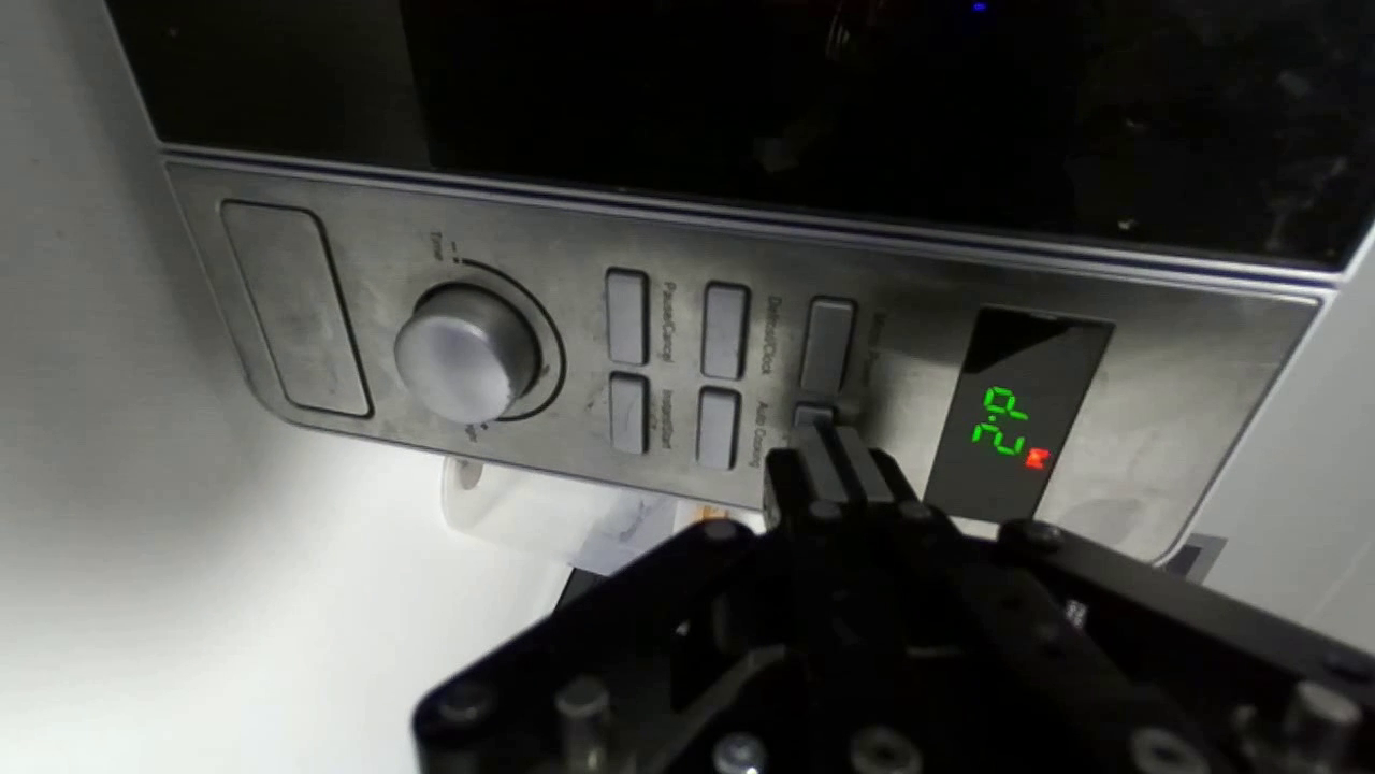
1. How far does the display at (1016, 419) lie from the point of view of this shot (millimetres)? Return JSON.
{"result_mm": 159}
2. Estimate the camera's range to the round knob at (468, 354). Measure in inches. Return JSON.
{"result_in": 6.9}
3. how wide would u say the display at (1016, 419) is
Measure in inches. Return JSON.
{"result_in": 0.9}
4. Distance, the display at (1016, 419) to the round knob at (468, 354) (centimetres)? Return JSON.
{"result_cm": 11.7}
